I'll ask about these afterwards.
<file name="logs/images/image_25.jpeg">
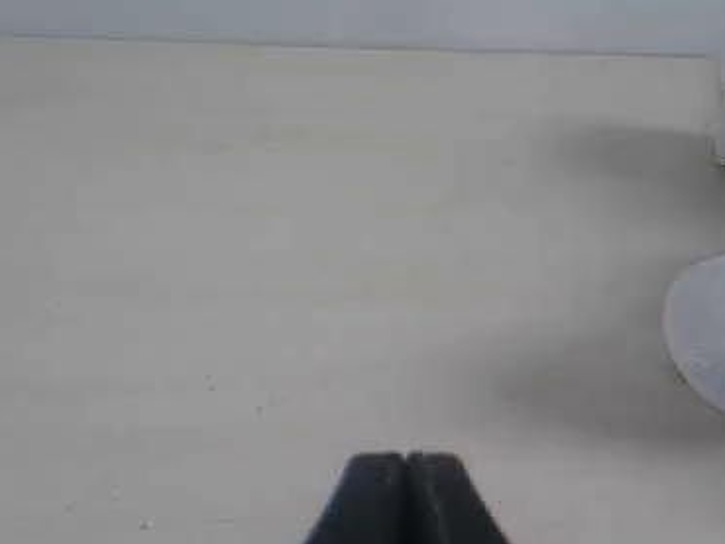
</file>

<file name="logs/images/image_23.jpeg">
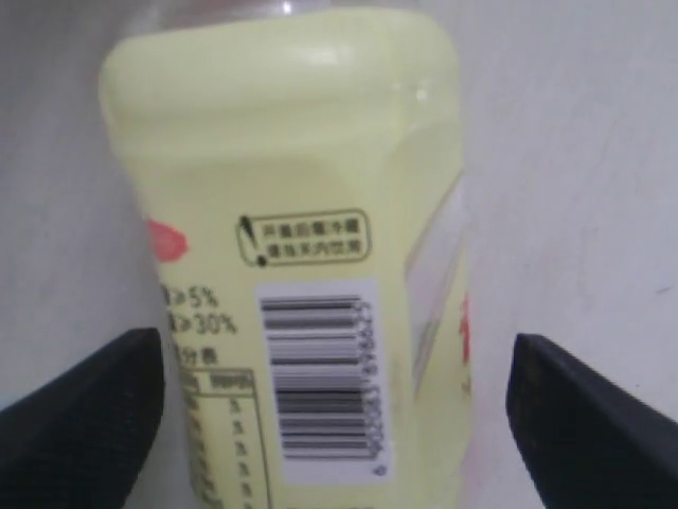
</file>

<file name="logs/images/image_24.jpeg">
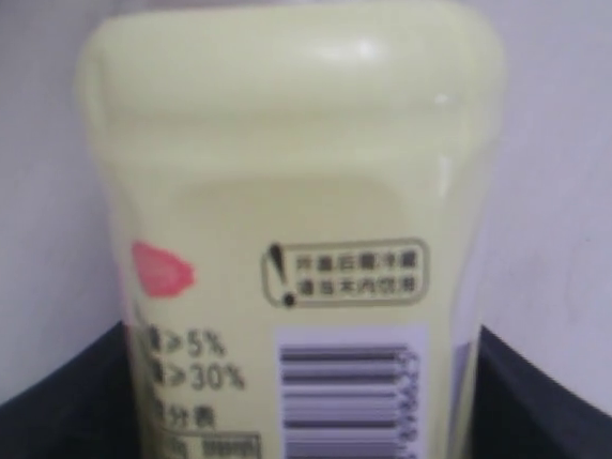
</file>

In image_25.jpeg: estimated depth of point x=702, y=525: 0.340 m
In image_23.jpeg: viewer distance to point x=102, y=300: 0.147 m
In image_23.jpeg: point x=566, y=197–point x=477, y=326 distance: 0.043 m
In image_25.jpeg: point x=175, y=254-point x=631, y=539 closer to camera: point x=631, y=539
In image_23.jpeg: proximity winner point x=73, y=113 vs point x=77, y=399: point x=77, y=399
